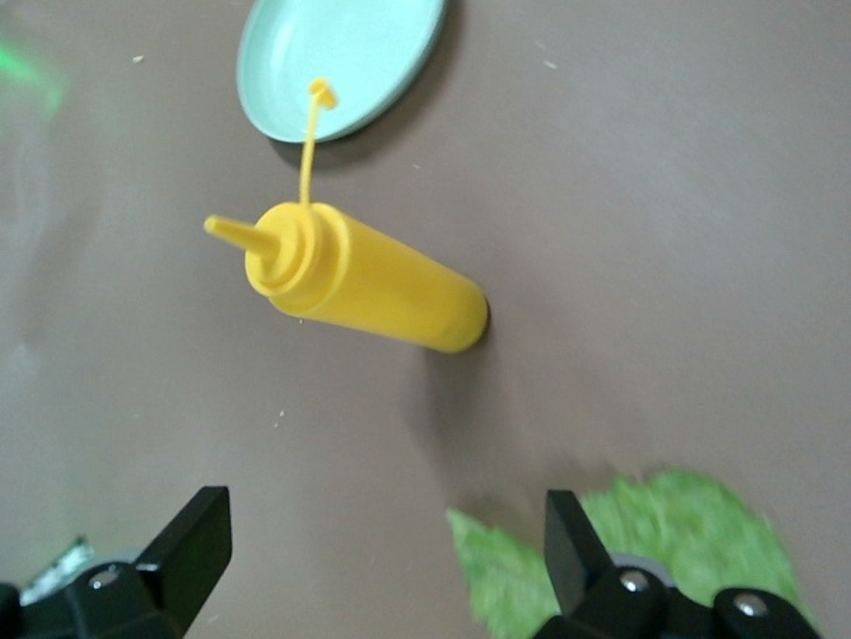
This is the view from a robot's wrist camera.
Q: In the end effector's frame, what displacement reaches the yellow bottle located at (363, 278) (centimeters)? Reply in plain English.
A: 1.5 cm left, 6.4 cm up and 6.3 cm forward in the gripper frame.
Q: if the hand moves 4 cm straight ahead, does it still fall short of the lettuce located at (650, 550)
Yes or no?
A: Yes
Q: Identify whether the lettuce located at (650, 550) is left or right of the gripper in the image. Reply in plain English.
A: Right, as far as I can tell.
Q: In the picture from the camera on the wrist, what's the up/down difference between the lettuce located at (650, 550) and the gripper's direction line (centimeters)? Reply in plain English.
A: The lettuce located at (650, 550) is 6.3 cm down.
